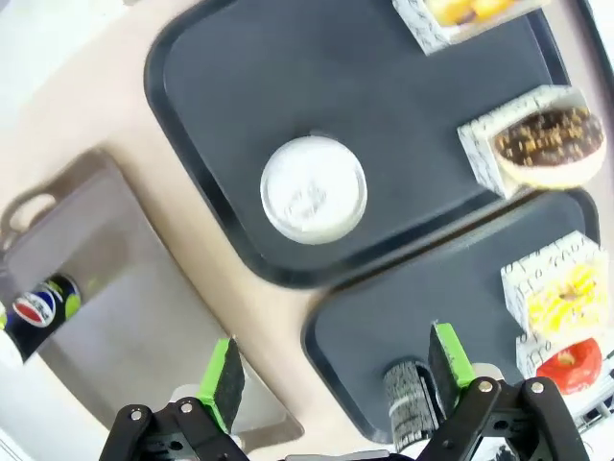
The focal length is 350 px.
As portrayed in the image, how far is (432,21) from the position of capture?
7.35 inches

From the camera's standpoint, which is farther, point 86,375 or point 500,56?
point 86,375

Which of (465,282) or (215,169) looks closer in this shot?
(215,169)

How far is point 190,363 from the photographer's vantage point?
0.356 m

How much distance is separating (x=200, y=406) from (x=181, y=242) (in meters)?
0.222

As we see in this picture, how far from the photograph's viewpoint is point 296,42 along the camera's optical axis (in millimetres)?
240

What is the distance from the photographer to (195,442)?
0.289 ft

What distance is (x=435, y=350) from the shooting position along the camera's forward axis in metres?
0.119

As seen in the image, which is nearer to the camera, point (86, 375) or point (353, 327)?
point (353, 327)

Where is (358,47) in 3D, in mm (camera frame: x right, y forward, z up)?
(40, 240, 145)

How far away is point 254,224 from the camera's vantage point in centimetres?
29.6

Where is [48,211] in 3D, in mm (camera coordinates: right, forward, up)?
(-272, 295, 25)

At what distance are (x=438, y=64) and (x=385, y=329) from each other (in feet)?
0.819

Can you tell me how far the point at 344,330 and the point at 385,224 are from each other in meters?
0.116

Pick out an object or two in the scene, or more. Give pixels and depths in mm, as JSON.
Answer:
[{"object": "black trays", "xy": [230, 106], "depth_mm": 260}]

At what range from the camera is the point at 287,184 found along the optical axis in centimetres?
16.4

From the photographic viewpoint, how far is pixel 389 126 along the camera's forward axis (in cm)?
26.2

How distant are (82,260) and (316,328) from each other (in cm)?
25.5
